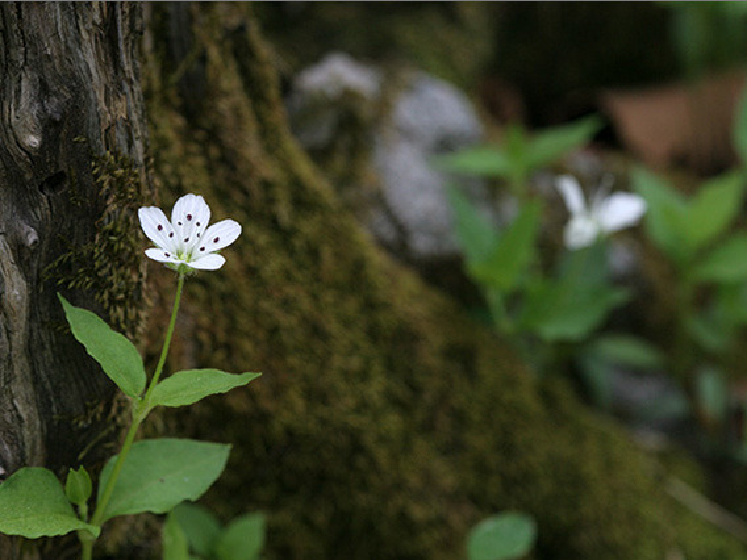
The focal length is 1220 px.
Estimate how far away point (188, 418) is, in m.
0.264
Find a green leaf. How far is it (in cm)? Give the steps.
Position in the image: (163, 475)
Opposite edges: (99, 496), (230, 447)
Apparent span = √((230 − 99)² + (496 − 447)²) = 140 px
Actual span ≈ 2.6 cm
Distance from the camera = focal length × actual span ÷ apparent span = 1220 × 2.6 ÷ 140 = 22.7 cm
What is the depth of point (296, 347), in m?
0.283
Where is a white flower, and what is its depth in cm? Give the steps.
Position in the image: (187, 234)
Opposite edges: (140, 224), (232, 242)
Apparent span = √((232 − 140)² + (242 − 224)²) = 94 px
Actual span ≈ 1.6 cm
Distance from the camera = focal length × actual span ÷ apparent span = 1220 × 1.6 ÷ 94 = 20.8 cm
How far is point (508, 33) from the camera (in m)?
0.477
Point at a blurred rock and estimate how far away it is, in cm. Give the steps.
Position in the image: (389, 150)
Opposite edges: (321, 61), (458, 253)
Apparent span = √((458 − 321)² + (253 − 61)²) = 236 px
Actual span ≈ 6.9 cm
Distance from the camera = focal length × actual span ÷ apparent span = 1220 × 6.9 ÷ 236 = 35.7 cm
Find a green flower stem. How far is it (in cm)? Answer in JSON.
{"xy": [122, 458], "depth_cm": 21.7}
